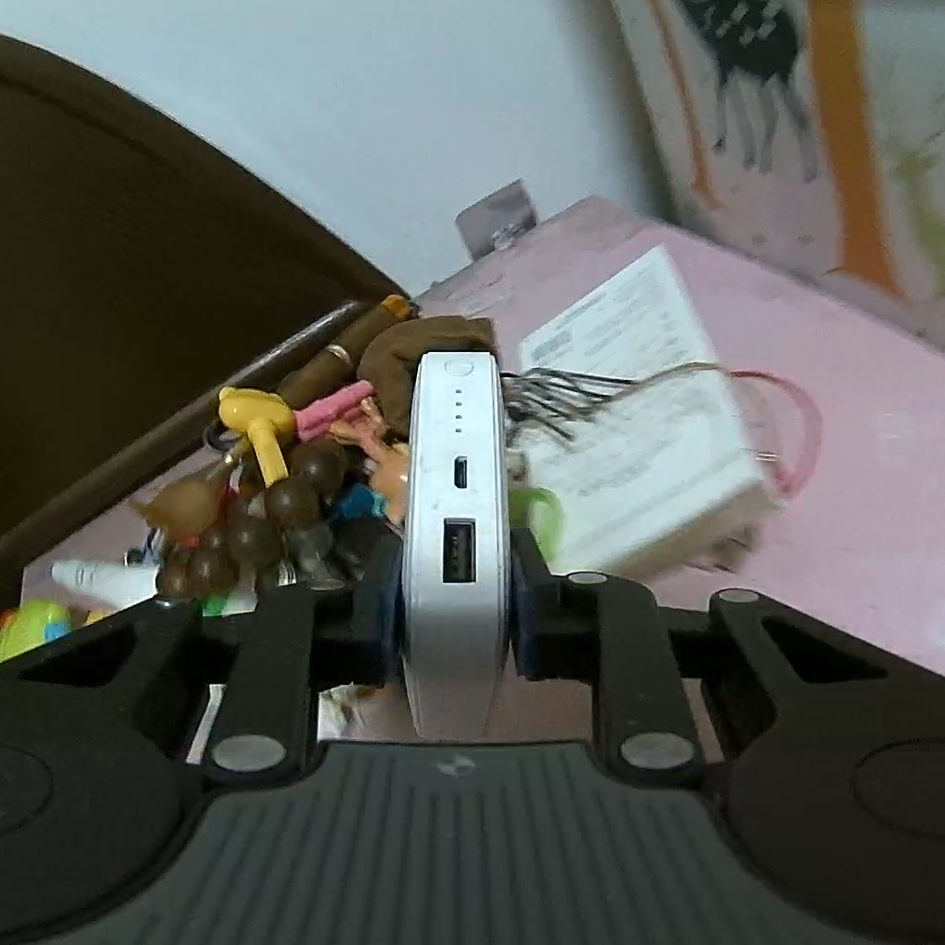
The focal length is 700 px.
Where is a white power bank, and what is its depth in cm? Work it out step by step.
Pixel: (457, 547)
Endpoints: (404, 546), (508, 546)
Size in the image = 508 − 404 = 104 px
Physical size ≈ 1.7 cm
Distance from the camera = focal length × physical size ÷ size in the image = 700 × 1.7 ÷ 104 = 11.4 cm
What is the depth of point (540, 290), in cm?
40.2
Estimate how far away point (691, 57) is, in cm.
29.4
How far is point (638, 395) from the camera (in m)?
0.243
